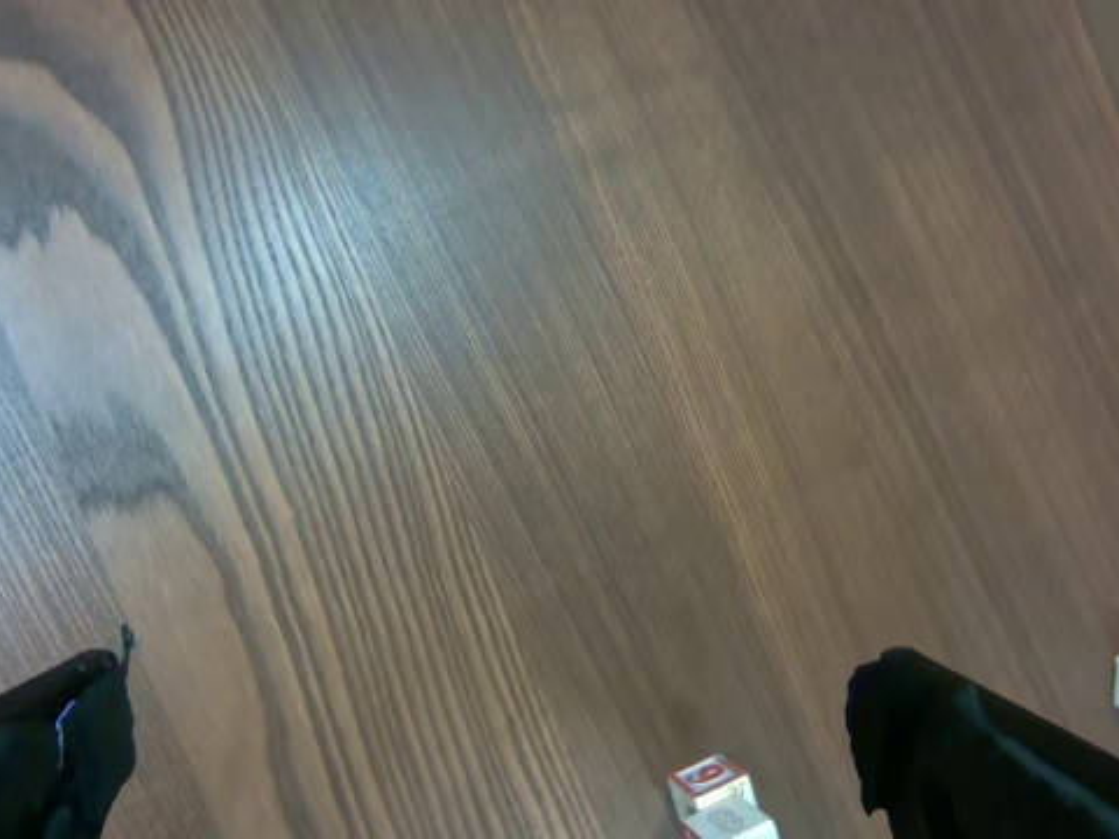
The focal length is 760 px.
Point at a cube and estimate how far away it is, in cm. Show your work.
Position in the image: (714, 781)
Endpoints: (670, 793), (747, 777)
Size in the image = sqrt((747 - 670)**2 + (793 - 777)**2) = 79 px
Physical size ~ 3.7 cm
Depth = focal length * physical size / size in the image = 760 * 3.7 / 79 = 35.6 cm
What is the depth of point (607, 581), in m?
0.370
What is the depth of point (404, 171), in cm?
35.9
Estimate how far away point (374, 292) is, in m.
0.351
